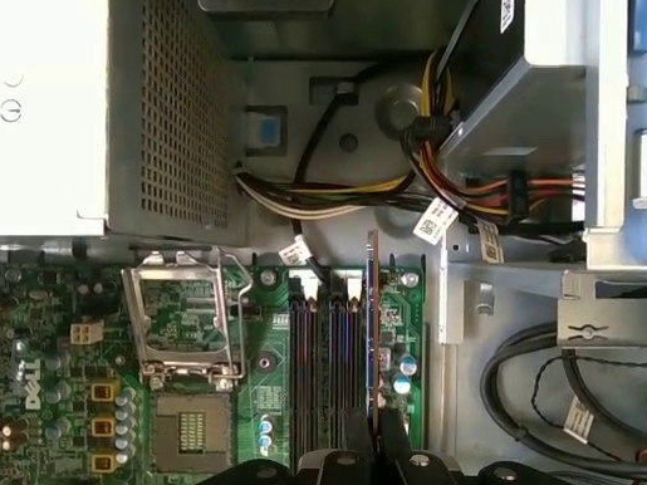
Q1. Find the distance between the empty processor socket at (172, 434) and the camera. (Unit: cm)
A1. 25.2cm

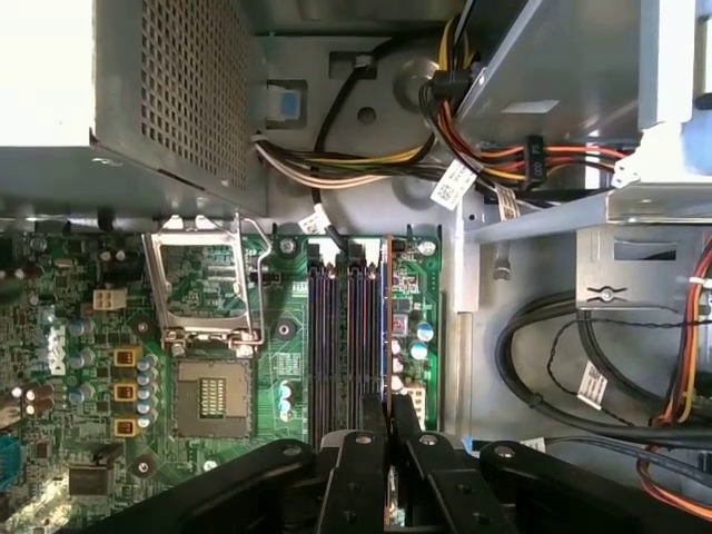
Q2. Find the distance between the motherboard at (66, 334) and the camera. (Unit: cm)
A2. 23.3cm

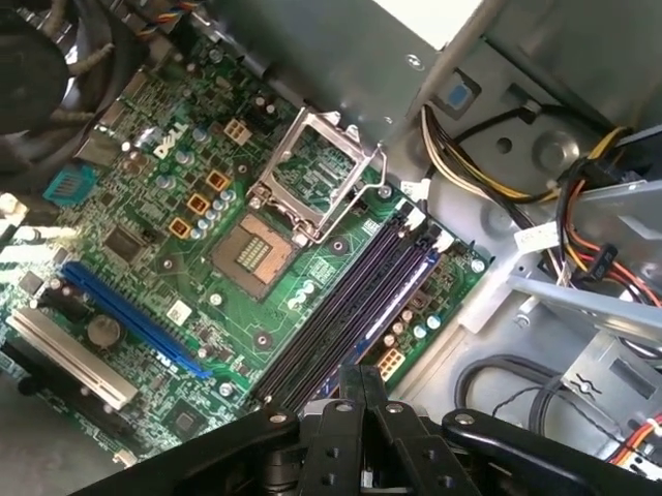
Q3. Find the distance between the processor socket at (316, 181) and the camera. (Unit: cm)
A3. 25.1cm

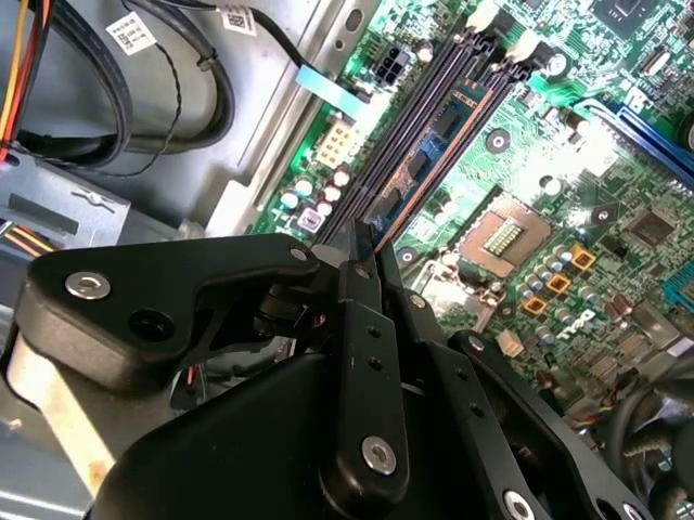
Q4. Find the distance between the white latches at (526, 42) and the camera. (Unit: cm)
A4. 16.7cm

